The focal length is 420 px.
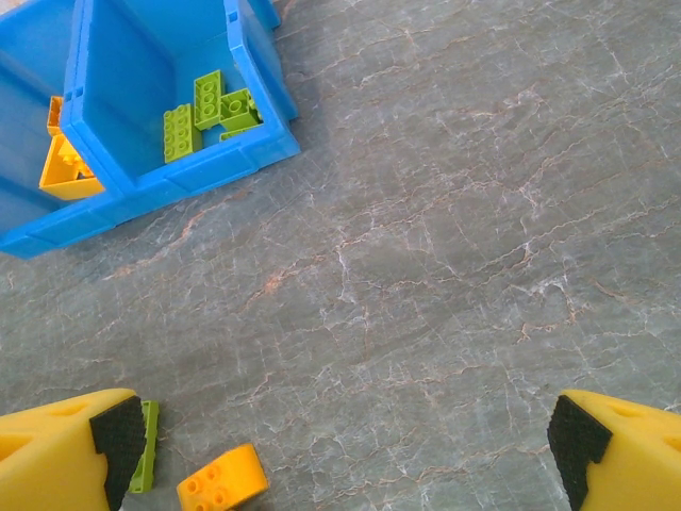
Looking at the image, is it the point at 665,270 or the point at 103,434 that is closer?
the point at 103,434

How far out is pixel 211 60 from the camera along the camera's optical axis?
46.5 centimetres

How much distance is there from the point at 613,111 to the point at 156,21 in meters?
0.451

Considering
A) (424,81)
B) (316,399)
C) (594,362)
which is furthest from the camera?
(424,81)

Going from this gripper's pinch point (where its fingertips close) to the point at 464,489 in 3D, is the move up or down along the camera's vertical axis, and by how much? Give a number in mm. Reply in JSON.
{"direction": "down", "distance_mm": 108}

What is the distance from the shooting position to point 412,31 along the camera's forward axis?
394 mm

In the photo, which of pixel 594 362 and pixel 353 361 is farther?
pixel 353 361

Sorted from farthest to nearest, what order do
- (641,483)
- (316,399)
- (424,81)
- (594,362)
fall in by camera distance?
(424,81) → (316,399) → (594,362) → (641,483)

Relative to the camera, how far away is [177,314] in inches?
14.25

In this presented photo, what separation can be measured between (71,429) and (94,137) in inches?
12.60

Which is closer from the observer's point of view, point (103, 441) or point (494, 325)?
point (103, 441)

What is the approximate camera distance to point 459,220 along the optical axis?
312mm

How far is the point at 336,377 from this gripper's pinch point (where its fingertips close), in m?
0.213

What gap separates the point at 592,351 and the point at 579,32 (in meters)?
0.258

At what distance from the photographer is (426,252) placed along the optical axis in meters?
0.311

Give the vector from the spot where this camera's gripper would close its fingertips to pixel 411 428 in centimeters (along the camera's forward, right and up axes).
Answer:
(17.8, 4.3, -8.0)

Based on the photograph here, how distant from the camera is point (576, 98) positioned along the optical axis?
0.318 m

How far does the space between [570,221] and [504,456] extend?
0.526ft

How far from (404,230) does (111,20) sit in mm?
344

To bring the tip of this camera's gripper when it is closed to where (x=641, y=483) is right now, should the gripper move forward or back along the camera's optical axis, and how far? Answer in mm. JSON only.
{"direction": "back", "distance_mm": 27}

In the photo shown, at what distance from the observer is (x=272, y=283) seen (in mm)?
343

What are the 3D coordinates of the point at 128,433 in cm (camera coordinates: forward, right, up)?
(8.8, -4.6, -3.9)

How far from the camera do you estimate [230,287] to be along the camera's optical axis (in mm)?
355

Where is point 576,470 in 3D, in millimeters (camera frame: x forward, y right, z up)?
(84, 47, -45)

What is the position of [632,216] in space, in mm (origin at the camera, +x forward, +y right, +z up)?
(275, 192, 24)

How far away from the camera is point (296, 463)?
28.6 cm

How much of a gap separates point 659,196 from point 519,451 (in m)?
0.190
